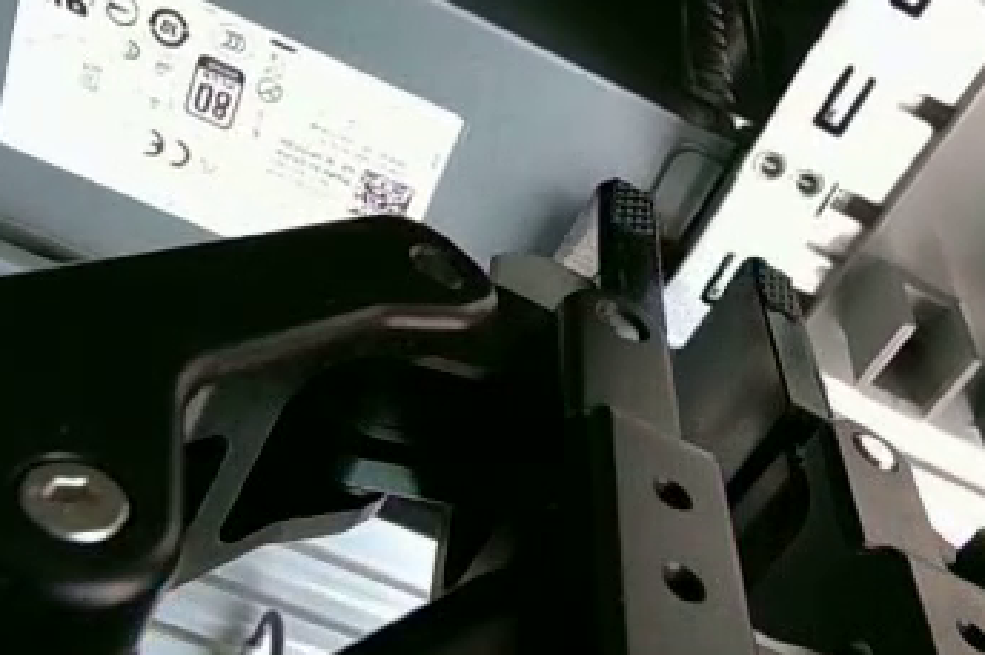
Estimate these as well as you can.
Input: Determine the length of the white label at (147, 92). Tell me briefly.
Output: My estimate is 77 millimetres.
